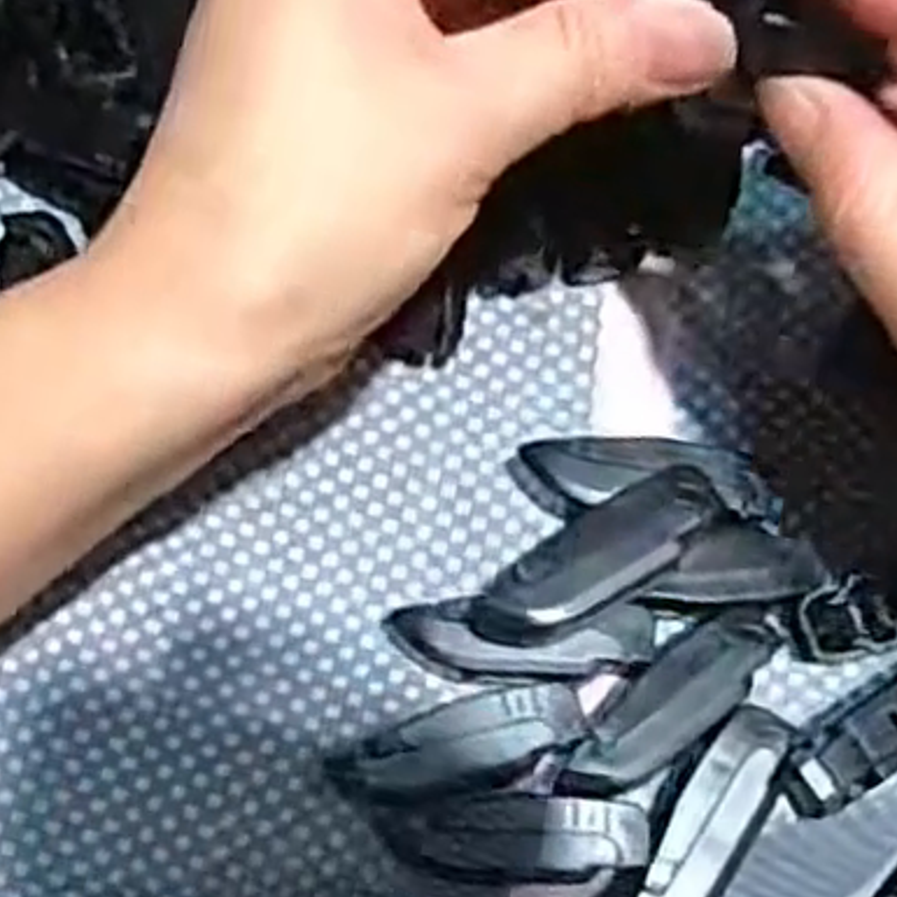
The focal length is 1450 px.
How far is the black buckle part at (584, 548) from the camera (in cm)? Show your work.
Endpoints: (479, 633), (712, 485)
Physical size ≈ 5.7 cm
Apparent size = √((712 - 479)² + (633 - 485)²) = 276 px
Depth = focal length × physical size / apparent size = 1450 × 5.7 / 276 = 29.9 cm
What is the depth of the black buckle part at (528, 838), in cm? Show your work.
Endpoints: (377, 832), (649, 832)
Physical size ≈ 5.6 cm
Apparent size = 649 - 377 = 272 px
Depth = focal length × physical size / apparent size = 1450 × 5.6 / 272 = 29.9 cm
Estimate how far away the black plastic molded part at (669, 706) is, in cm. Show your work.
Endpoints: (585, 794), (757, 622)
Physical size ≈ 5.1 cm
Apparent size = √((757 - 585)² + (794 - 622)²) = 243 px
Depth = focal length × physical size / apparent size = 1450 × 5.1 / 243 = 30.4 cm
